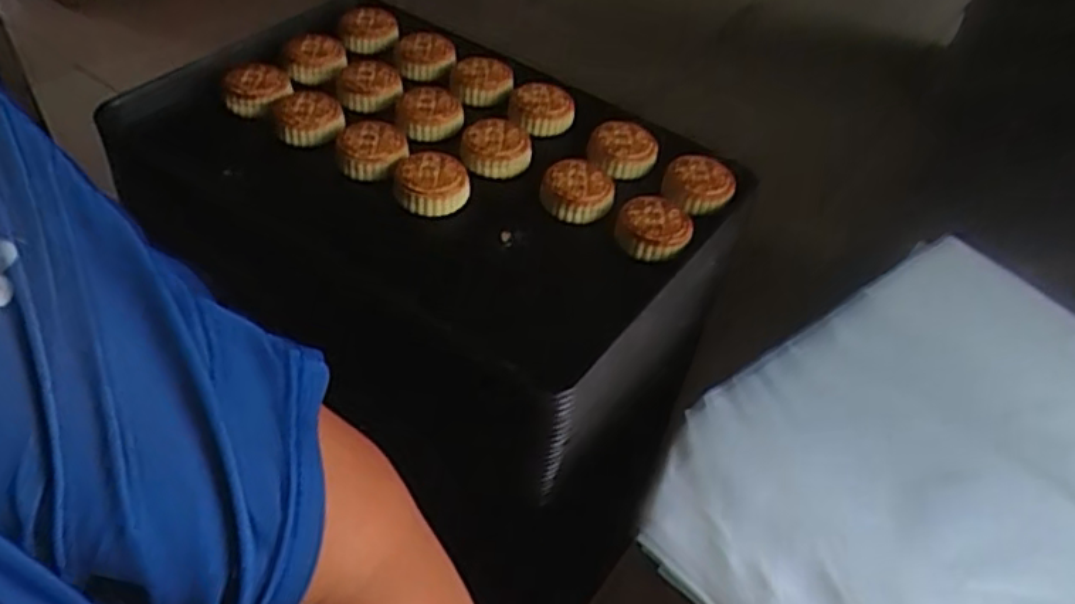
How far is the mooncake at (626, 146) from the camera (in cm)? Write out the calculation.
Opposite edges: (585, 150), (659, 150)
Actual span ≈ 8.0 cm
Span in the image = 659 - 585 = 74 px
Focal length ≈ 820 px
Distance = focal length · actual span / span in the image = 820 · 8.0 / 74 = 88.6 cm
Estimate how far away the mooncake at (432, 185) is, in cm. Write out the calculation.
Opposite edges: (393, 184), (470, 184)
Actual span ≈ 7.8 cm
Span in the image = 470 - 393 = 77 px
Distance = focal length · actual span / span in the image = 820 · 7.8 / 77 = 83.1 cm
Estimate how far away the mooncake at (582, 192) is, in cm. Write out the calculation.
Opposite edges: (539, 192), (615, 192)
Actual span ≈ 7.8 cm
Span in the image = 615 - 539 = 76 px
Distance = focal length · actual span / span in the image = 820 · 7.8 / 76 = 84.2 cm
